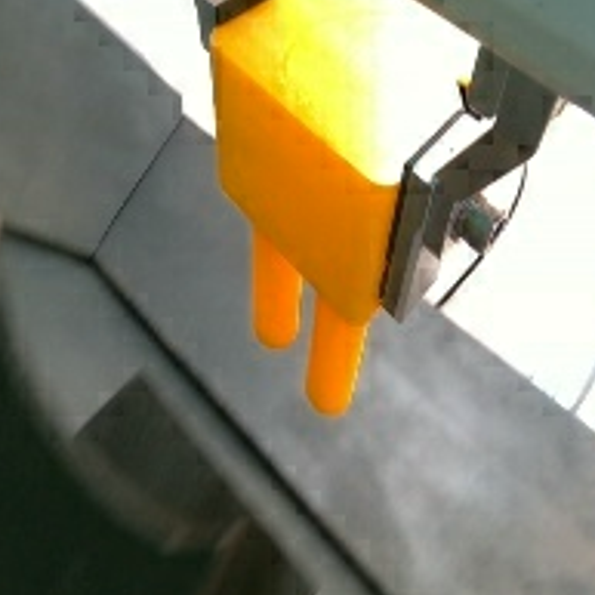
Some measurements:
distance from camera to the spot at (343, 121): 0.12 meters
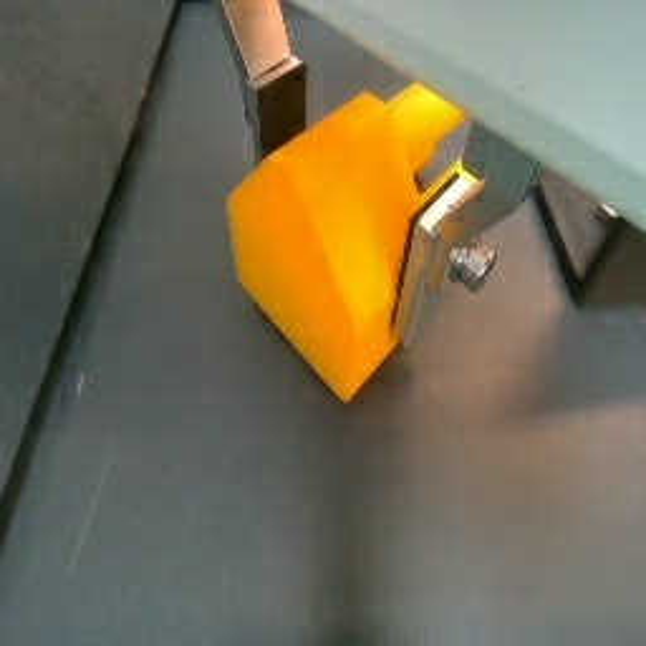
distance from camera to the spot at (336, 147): 0.12 meters
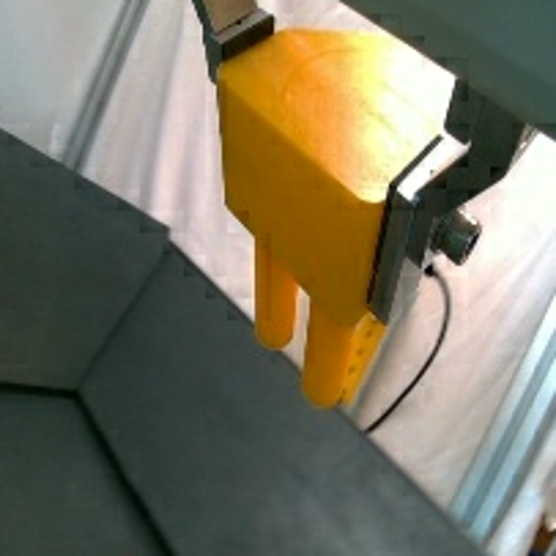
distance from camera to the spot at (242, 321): 0.55 meters
